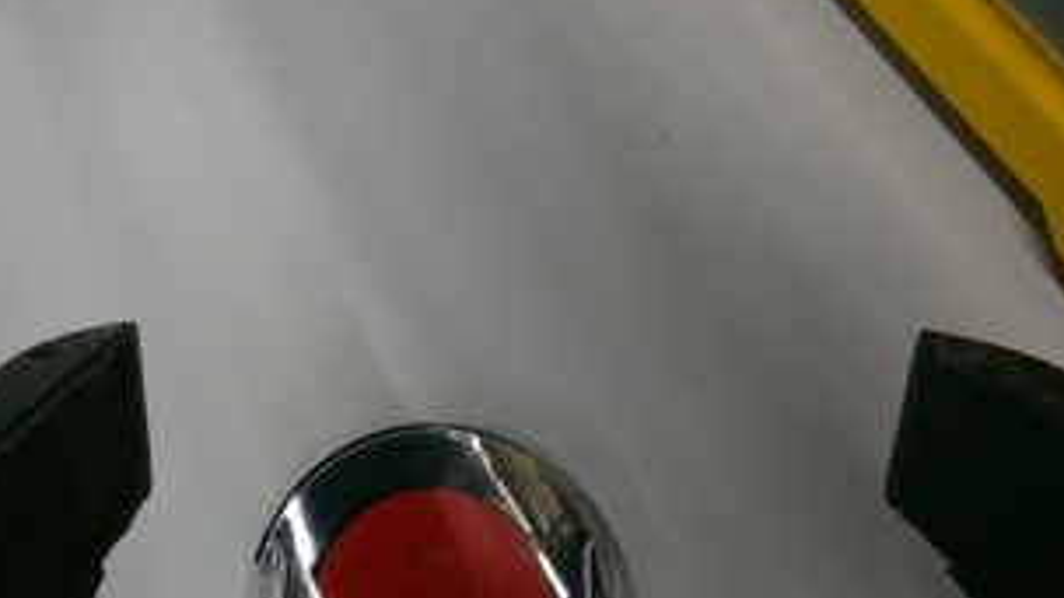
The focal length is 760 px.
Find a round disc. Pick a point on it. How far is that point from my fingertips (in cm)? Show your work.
Where the fingertips would meet: pixel (500, 334), depth: about 11.2 cm
Round disc: pixel (435, 596), depth: about 12.9 cm
Forward = object depth - fingertip depth = 12.9 - 11.2 = 1.7 cm
Right of the fingertips: about -1.0 cm
Down from the fingertips: about 4.5 cm
Total distance = sqrt(forward^2 + right^2 + down^2) = sqrt(1.7^2 + (-1.0)^2 + 4.5^2) = 4.9 cm
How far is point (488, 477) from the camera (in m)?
0.14
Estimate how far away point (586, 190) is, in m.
0.16
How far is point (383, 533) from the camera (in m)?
0.13
